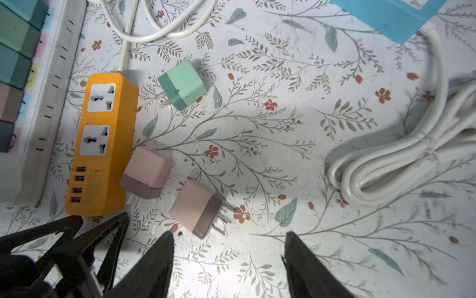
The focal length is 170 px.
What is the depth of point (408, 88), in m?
0.194
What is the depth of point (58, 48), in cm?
23.7
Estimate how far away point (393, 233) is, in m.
0.170
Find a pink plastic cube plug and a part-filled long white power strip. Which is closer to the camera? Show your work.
Pink plastic cube plug: pixel (195, 206), depth ≈ 17.3 cm
Part-filled long white power strip: pixel (59, 71), depth ≈ 23.9 cm
Depths: 17.3 < 23.9
Answer: pink plastic cube plug
